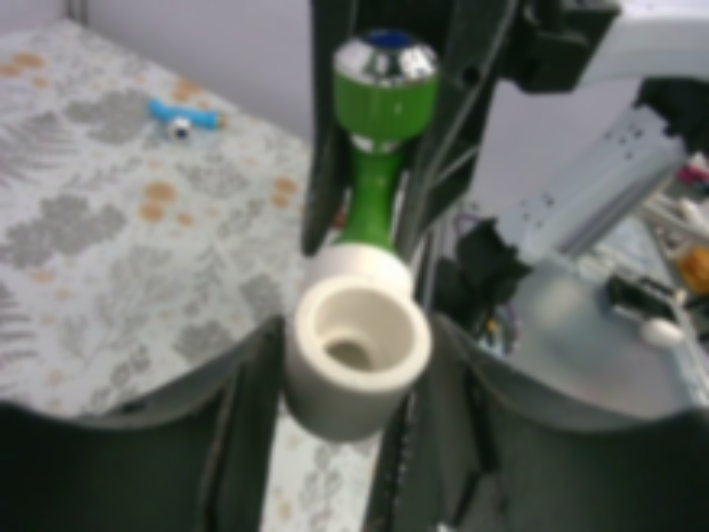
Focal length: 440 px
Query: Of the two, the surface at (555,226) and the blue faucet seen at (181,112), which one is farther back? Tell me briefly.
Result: The more distant is the blue faucet seen at (181,112).
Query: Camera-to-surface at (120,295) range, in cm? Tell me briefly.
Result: Approximately 44.3 cm.
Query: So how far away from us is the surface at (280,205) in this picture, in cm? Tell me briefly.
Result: The camera is 63.1 cm from the surface at (280,205).
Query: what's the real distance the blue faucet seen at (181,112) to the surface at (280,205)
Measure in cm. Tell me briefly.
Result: About 20.8 cm.
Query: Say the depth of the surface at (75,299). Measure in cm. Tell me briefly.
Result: Estimated at 42.1 cm.
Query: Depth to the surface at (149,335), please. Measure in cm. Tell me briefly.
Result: 42.8 cm or so.
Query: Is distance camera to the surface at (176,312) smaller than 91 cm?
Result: Yep
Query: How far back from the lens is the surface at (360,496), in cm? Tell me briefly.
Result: The depth is 40.7 cm.
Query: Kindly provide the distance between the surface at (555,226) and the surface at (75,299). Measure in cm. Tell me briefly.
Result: Around 50.6 cm, point to point.
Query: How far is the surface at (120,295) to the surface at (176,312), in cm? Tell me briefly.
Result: I get 5.8 cm.
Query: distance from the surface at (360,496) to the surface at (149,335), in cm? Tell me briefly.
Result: My estimate is 25.8 cm.
